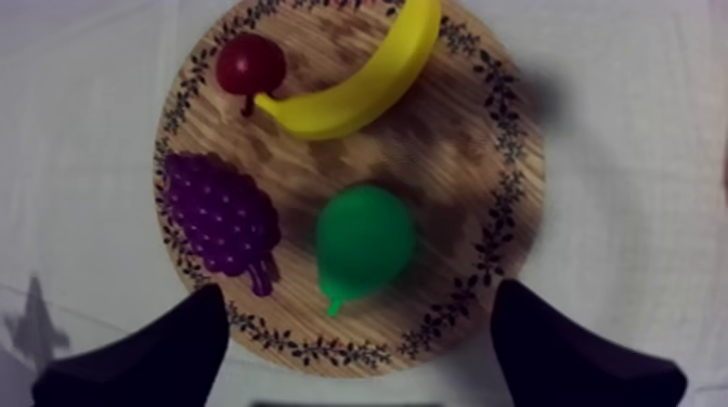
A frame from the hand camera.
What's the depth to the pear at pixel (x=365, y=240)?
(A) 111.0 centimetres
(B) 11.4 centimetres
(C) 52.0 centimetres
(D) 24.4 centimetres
D
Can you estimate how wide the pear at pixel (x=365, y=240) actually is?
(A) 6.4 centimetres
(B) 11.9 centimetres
A
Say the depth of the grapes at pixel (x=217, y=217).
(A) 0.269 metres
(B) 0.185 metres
A
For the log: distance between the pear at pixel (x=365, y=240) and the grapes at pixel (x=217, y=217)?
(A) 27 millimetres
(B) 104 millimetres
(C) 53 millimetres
B
